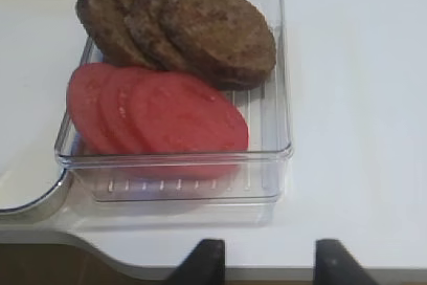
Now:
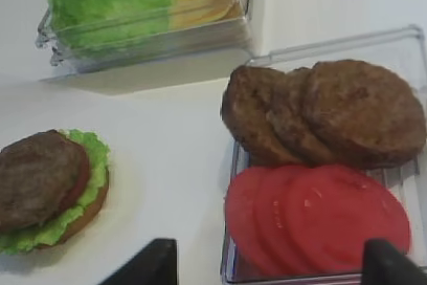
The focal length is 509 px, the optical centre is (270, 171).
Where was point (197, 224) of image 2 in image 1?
[39, 123]
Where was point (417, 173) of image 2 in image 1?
[262, 97]
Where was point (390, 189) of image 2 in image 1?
[237, 107]
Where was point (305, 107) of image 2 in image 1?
[163, 15]
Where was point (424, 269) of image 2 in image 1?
[250, 153]
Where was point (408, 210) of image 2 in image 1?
[251, 125]
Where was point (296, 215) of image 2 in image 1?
[141, 106]
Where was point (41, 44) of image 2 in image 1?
out of view
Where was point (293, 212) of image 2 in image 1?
[138, 103]
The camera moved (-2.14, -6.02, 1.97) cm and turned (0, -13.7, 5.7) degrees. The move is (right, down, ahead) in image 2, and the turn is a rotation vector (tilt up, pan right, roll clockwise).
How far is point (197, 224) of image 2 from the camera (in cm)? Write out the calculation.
Match in image 1: (39, 123)
Lens distortion: small
Corrected for the turn = (39, 123) rotated by (0, 13.7, -5.7) degrees = (170, 142)
Shift in y = 142 − 224 = -82 px
Pixels from centre = 142 − 171 = -29 px
Depth = (focal length × move down − pixels from centre × move ahead) ÷ shift = (509 × (-6.02) − (-29) × 1.97) ÷ (-82) = (-3064.18 − (-57.13)) ÷ (-82) = -3007.05 ÷ (-82) = 36.7 cm
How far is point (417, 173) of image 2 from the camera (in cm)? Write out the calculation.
Match in image 1: (262, 97)
Lens distortion: small
Corrected for the turn = (262, 97) rotated by (0, 13.7, -5.7) degrees = (378, 90)
Shift in y = 90 − 173 = -83 px
Pixels from centre = 90 − 171 = -81 px
Depth = (focal length × move down − pixels from centre × move ahead) ÷ shift = (509 × (-6.02) − (-81) × 1.97) ÷ (-83) = (-3064.18 − (-159.57)) ÷ (-83) = -2904.61 ÷ (-83) = 35.0 cm
